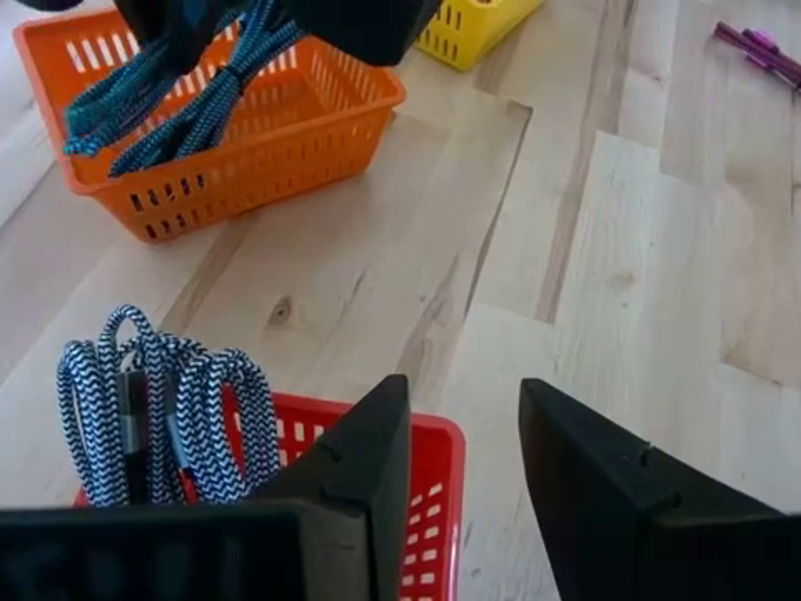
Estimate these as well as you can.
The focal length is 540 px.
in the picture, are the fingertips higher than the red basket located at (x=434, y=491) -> yes
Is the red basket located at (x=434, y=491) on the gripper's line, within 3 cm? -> no
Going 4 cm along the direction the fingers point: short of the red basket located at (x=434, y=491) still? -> yes
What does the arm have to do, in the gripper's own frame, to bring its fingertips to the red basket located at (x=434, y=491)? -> left 0.6 cm; down 6.4 cm; forward 5.1 cm
